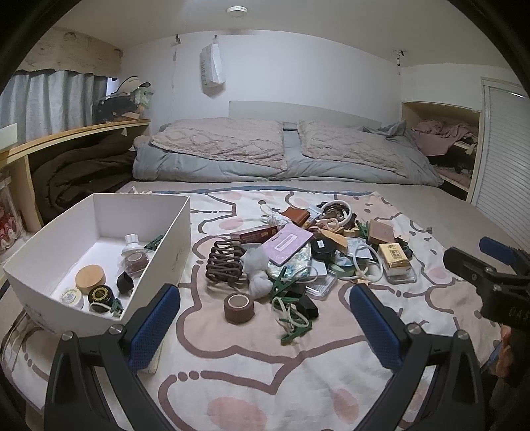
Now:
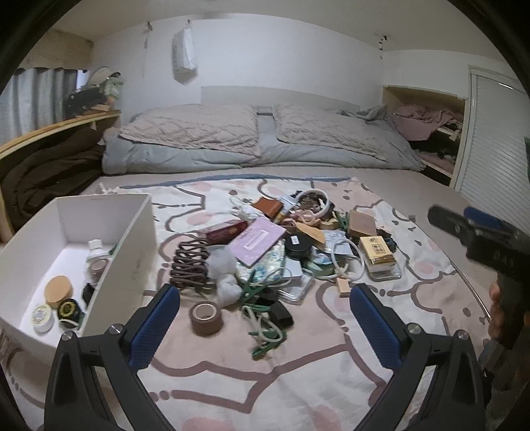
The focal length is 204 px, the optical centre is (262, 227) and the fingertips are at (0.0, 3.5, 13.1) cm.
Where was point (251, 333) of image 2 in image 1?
[281, 320]
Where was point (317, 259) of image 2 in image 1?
[340, 262]
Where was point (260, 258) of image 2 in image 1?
[289, 257]
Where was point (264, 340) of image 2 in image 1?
[293, 326]
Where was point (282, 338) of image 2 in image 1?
[309, 326]
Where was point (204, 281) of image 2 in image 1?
[238, 276]
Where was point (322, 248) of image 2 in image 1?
[345, 251]
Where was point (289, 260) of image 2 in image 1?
[315, 261]
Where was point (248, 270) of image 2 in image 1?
[278, 268]
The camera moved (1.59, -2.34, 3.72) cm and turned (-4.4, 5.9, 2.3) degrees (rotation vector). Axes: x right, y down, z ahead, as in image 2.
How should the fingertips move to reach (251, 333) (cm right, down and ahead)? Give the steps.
In image 1: (281, 320)
Lens distortion: too large to triangulate
Estimated depth ≈ 23.0 cm
Right of the camera ≈ -1.5 cm
Down from the camera ≈ 13.2 cm
From the fingertips = (right, down, depth) − fingertips = (-1.5, 13.2, 23.0) − (0.0, 3.5, 13.1) = (-1.5, 9.7, 9.9) cm
Between the fingers? no
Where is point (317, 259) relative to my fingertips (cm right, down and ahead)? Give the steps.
In image 1: (340, 262)
Lens distortion: small
Without the rotation = (340, 262) rotated by (4.4, -5.9, -2.3) degrees = (317, 243)
Parallax in y = 243 − 259 = -16 px
Pixels from centre = 243 − 227 = 16 px
Depth = (focal length × move down − pixels from centre × move ahead) ÷ parallax = (204 × (-2.34) − 16 × 3.72) ÷ (-16) = (-477.36 − 59.52) ÷ (-16) = -536.88 ÷ (-16) = 33.6 cm
Right of the camera ≈ 9.3 cm
Down from the camera ≈ 5.4 cm
From the fingertips = (right, down, depth) − fingertips = (9.3, 5.4, 33.6) − (0.0, 3.5, 13.1) = (9.3, 1.9, 20.5) cm
Between the fingers? no
